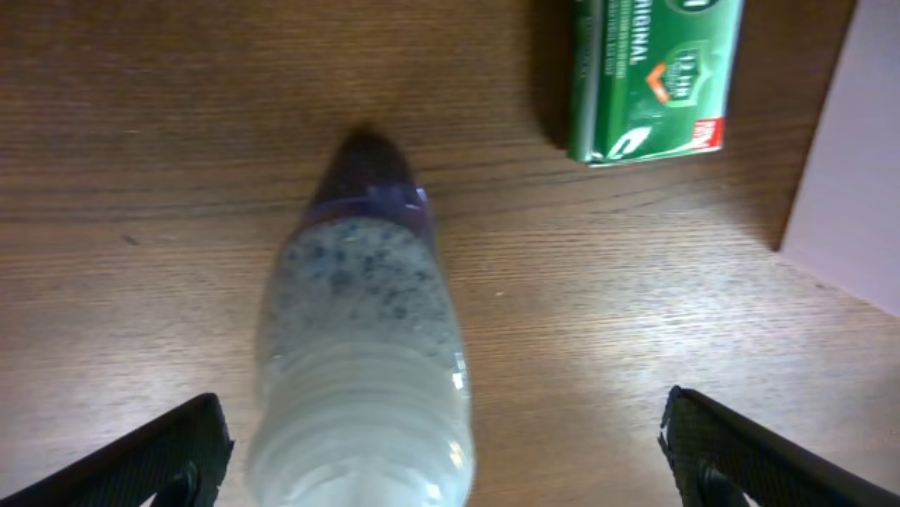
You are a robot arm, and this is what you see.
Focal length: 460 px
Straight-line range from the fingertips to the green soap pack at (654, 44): 13.6 centimeters.
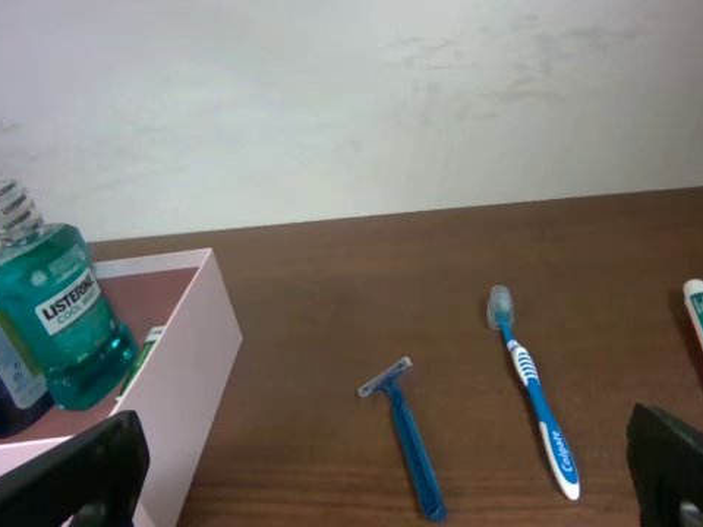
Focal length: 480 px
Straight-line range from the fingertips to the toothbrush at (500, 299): 31.3 centimeters.
